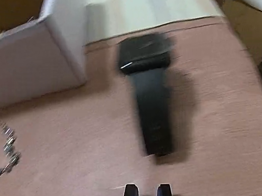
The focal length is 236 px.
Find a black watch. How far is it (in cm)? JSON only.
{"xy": [150, 86], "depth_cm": 11.7}
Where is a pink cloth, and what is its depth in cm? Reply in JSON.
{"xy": [225, 139], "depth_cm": 14.3}
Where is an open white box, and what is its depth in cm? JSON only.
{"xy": [4, 62], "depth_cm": 13.2}
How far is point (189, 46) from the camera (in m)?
0.18
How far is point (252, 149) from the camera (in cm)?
13.7
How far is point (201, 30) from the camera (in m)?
0.18
